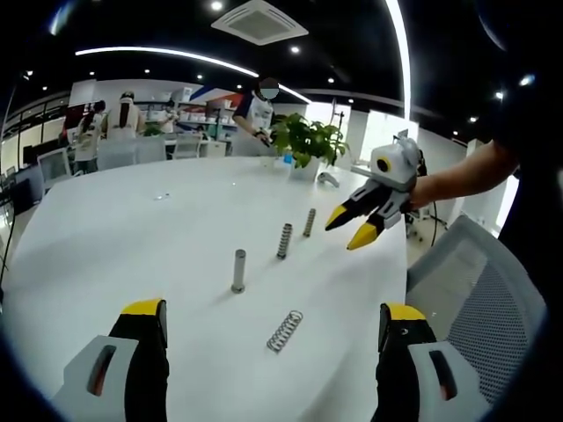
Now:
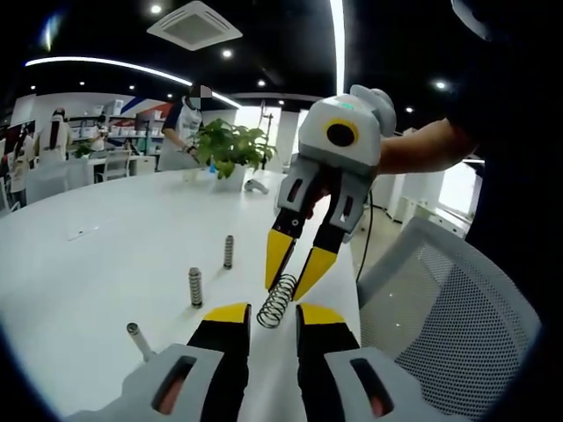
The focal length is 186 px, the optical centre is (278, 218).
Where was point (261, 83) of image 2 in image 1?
[330, 80]
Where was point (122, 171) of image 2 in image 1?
[192, 153]
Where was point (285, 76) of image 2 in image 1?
[353, 75]
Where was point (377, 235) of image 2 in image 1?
hidden
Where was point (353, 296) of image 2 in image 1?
[402, 278]
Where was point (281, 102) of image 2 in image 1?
[350, 101]
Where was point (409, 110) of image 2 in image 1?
[473, 120]
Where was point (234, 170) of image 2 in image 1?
[310, 162]
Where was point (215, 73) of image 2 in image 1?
[284, 68]
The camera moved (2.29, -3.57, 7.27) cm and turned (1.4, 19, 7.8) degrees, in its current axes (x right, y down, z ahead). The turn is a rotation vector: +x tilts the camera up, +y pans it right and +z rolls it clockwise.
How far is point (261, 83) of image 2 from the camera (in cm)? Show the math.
Same point in image 1: (330, 80)
Lens distortion: too large to triangulate
Depth by eye ≈ 390.3 cm
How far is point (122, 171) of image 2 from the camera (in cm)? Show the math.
Same point in image 1: (192, 153)
Lens distortion: too large to triangulate
Depth by eye ≈ 203.7 cm
